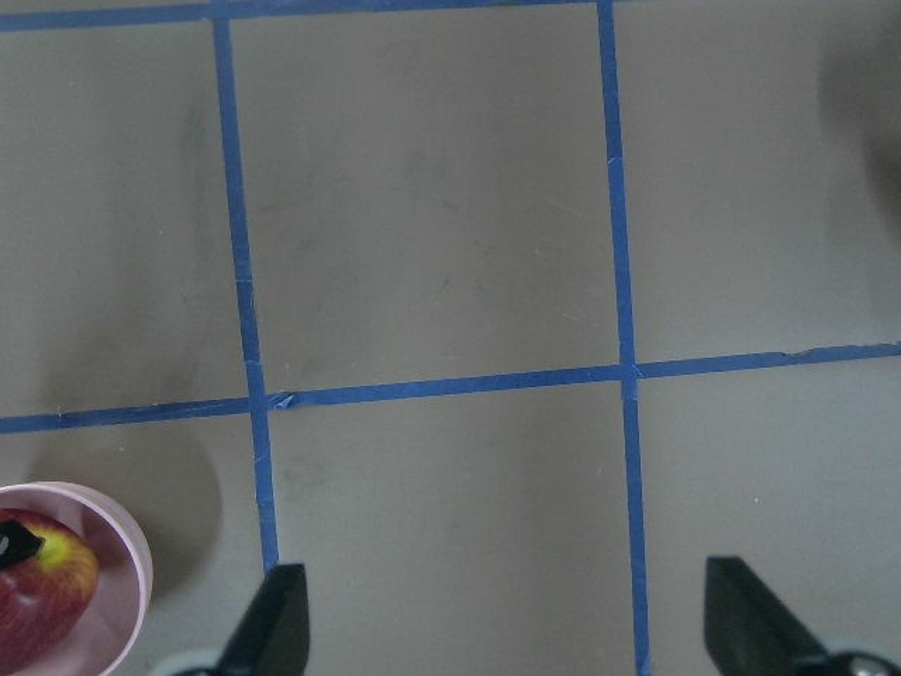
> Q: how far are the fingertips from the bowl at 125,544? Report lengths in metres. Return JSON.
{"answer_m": 0.276}
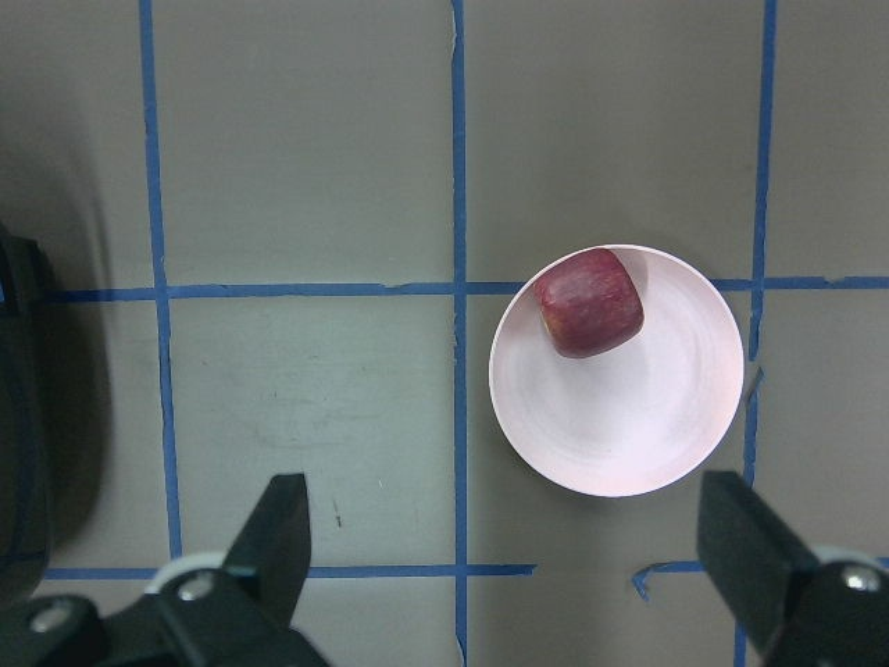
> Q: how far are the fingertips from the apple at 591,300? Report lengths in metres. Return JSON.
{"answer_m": 0.303}
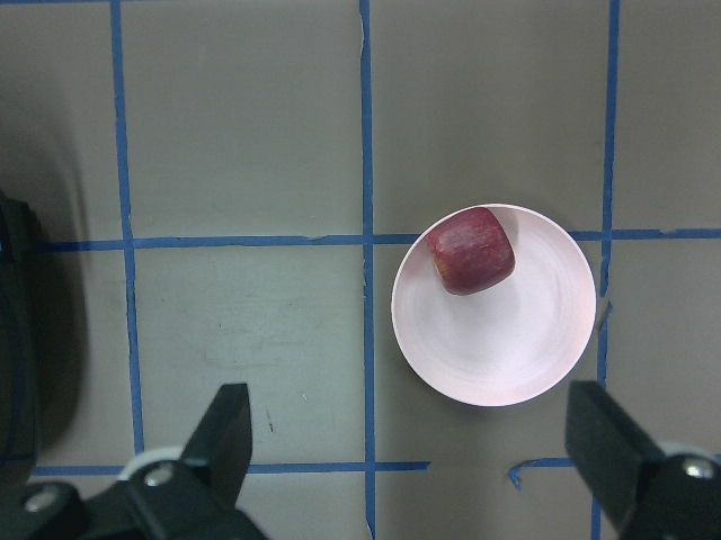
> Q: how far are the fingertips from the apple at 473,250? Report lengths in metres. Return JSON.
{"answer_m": 0.307}
